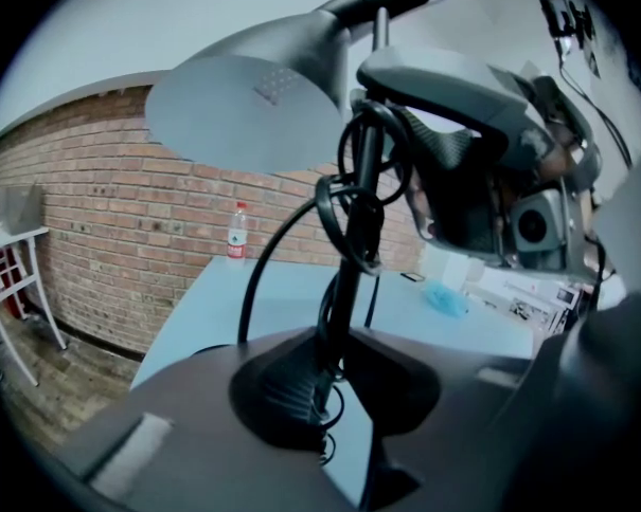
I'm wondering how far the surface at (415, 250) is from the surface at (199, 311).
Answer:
45.4 inches
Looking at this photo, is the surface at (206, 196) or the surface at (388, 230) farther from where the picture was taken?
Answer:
The surface at (388, 230)
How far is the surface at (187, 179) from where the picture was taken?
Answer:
18.6 inches
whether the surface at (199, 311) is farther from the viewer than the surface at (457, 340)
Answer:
No
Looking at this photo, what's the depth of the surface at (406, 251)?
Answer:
37.4 inches
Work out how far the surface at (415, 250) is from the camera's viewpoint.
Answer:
38.8 inches
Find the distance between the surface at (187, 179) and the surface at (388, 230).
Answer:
38.5 inches
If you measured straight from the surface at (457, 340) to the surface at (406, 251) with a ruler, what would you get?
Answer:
26.9 inches
